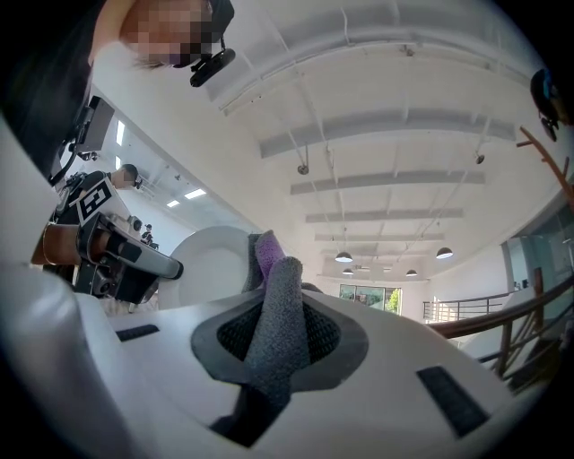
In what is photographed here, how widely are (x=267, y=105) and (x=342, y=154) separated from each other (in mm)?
1807

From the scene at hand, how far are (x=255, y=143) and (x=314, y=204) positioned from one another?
2695mm

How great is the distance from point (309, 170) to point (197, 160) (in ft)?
8.378

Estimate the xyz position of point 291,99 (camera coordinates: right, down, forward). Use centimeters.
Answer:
(14.4, -203.0, 173.1)

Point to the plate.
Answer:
(207, 266)

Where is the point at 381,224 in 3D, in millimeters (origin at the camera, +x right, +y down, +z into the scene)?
(3609, 1, 4345)

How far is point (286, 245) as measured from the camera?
4.077 m

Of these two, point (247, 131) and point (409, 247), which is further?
point (409, 247)

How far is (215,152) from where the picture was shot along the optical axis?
6.328 feet

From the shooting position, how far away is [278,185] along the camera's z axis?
11.670 feet

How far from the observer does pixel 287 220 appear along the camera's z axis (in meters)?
4.094

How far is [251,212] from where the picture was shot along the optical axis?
8.972 feet

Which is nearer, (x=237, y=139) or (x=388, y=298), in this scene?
(x=237, y=139)

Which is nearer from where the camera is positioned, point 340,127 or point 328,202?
point 340,127

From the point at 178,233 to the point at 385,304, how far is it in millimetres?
11054

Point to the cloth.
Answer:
[274,305]

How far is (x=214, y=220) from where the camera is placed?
7034 millimetres

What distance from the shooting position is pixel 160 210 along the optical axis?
491.9 cm

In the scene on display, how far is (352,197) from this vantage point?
3.770 metres
